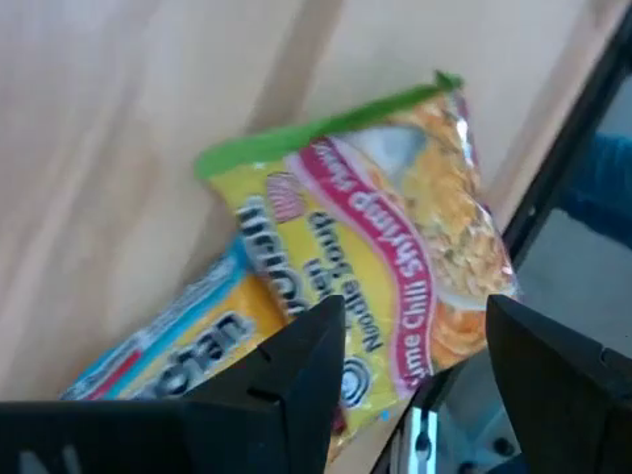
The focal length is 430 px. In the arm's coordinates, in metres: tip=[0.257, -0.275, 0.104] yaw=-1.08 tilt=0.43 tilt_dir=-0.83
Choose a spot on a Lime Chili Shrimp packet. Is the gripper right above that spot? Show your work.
Lime Chili Shrimp packet: at (393, 250)
Spot straight below the gripper: (341, 258)
Error right in the image ≈ 0.020 m
Error up in the image ≈ 0.002 m
Image right, in the arm's axes = (cos(yaw), sin(yaw)) = (cos(-1.08), sin(-1.08)) = (0.471, -0.882)
Image up, in the arm's axes = (-sin(yaw), cos(yaw)) = (0.882, 0.471)
Move = error right × image right + error up × image up = 0.020 × (0.471, -0.882) + 0.002 × (0.882, 0.471) = (0.011, -0.017) m
New position = tip + move = (0.257, -0.275) + (0.011, -0.017) = (0.268, -0.292) m
Distance to move = √(0.011² + (-0.017)²) = 0.02025 m
Lined up (within 0.02 m)? 0.02025 ≥ 0.02, so no
